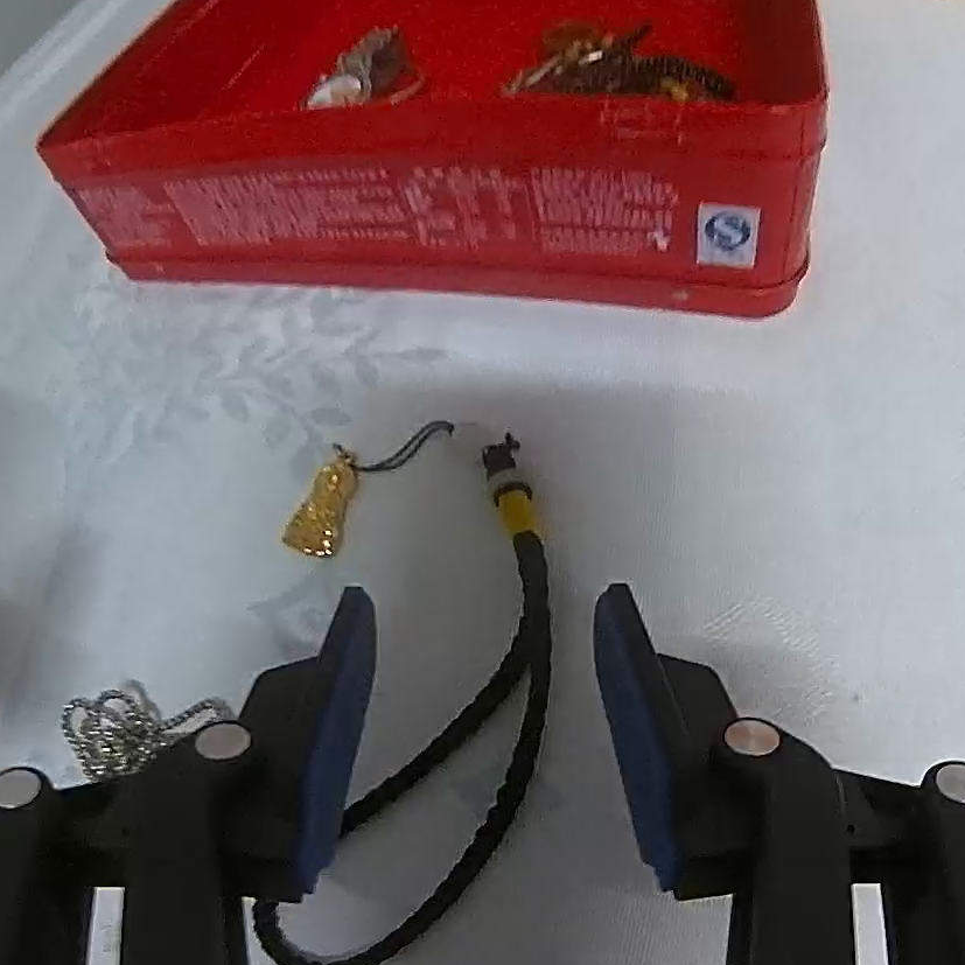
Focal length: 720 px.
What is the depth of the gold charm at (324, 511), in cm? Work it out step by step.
True size ≈ 2.9 cm
Edge pixels: (304, 553), (352, 456)
Apparent size = √((352 − 304)² + (553 − 456)²) = 108 px
Distance from the camera = focal length × true size ÷ apparent size = 720 × 2.9 ÷ 108 = 19.3 cm
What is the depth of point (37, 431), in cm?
22.2
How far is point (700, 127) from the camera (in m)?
0.141
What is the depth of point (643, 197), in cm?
16.2
